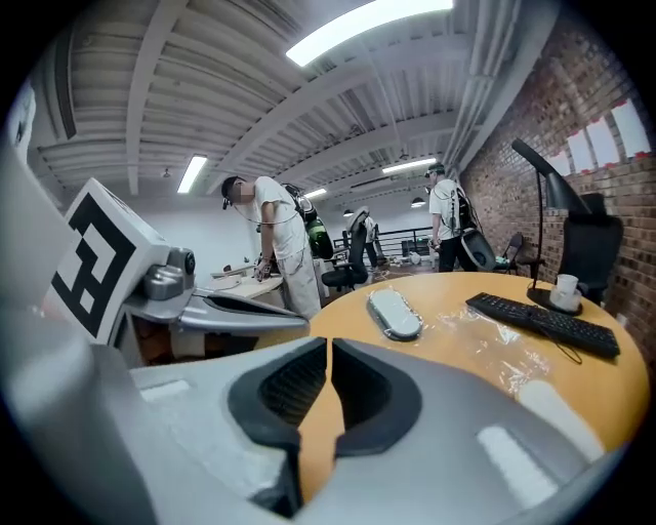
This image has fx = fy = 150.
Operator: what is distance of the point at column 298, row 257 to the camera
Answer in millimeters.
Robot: 1217 millimeters.
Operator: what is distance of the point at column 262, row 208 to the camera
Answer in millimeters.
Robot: 1069 millimeters.
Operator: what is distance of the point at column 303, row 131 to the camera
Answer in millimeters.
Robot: 2258 millimeters.
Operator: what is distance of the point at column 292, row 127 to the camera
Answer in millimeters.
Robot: 2093 millimeters.
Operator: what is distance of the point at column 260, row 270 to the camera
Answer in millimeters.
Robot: 1150 millimeters.
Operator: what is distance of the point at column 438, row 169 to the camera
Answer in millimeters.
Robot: 1403 millimeters.
